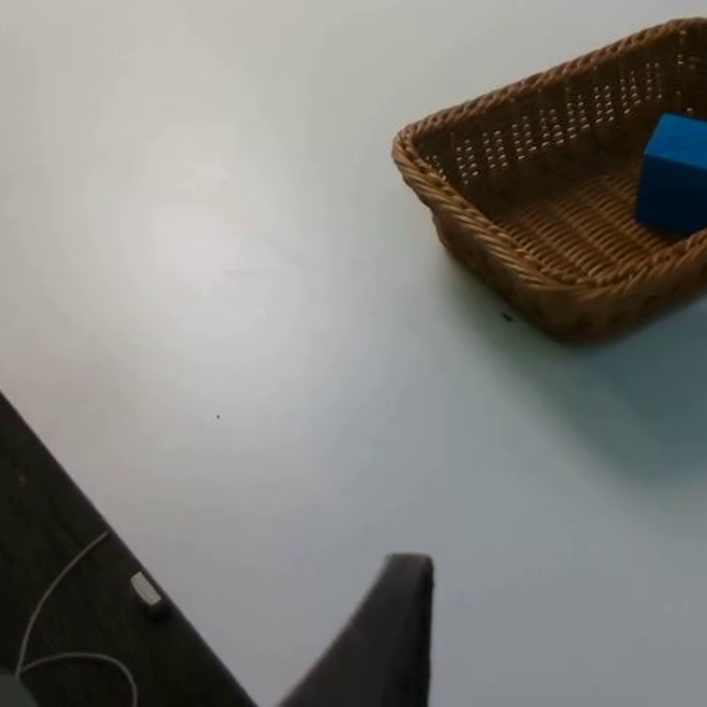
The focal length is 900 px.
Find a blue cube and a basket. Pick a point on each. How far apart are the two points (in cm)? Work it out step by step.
Blue cube: at (688, 153), depth ~ 52.5 cm
Basket: at (525, 170), depth ~ 59.5 cm
Difference across the image ~ 9.1 cm
Depth difference = 59.5 - 52.5 = 7.0 cm
Straight-line distance = sqrt(difference across the image**2 + depth difference**2) = sqrt(9.1**2 + 7.0**2) = 11.5 cm
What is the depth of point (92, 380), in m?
0.488
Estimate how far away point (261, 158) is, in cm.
62.8
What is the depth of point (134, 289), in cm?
53.7
